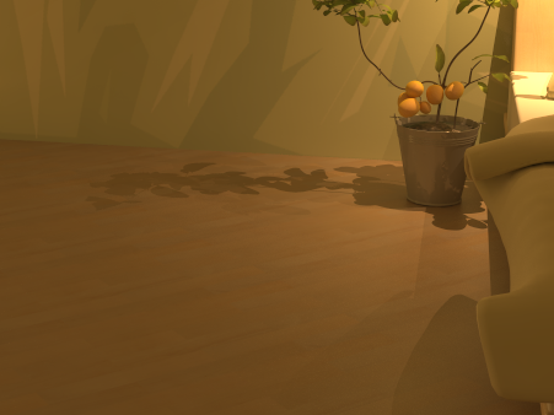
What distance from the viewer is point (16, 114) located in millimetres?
4278

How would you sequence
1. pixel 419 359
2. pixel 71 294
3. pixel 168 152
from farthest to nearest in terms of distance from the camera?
1. pixel 168 152
2. pixel 71 294
3. pixel 419 359

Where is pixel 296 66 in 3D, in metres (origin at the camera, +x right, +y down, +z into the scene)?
(0.07, -0.52, 4.03)

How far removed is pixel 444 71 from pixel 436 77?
0.03m

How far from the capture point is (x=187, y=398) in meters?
2.23

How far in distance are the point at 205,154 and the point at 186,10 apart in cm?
55

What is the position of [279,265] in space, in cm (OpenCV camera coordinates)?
(0, 16, 298)

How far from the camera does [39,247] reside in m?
3.08

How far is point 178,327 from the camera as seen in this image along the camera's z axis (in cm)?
257

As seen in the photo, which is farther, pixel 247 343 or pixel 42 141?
pixel 42 141

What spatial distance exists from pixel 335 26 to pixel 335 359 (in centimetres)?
183

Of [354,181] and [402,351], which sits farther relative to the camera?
[354,181]

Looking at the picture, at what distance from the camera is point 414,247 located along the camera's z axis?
10.3 feet

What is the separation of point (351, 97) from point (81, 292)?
1613 mm

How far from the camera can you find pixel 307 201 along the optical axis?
3.56 metres

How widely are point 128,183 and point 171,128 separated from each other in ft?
1.70

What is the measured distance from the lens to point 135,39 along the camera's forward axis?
4.11 metres

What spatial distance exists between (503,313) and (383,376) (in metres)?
0.67

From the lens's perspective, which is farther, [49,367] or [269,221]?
[269,221]

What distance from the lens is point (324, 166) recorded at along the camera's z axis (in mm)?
3985

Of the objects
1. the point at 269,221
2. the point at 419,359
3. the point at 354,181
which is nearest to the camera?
the point at 419,359

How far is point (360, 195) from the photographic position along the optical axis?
11.9 ft

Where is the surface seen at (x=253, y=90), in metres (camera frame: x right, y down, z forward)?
(-0.09, -0.44, 4.09)
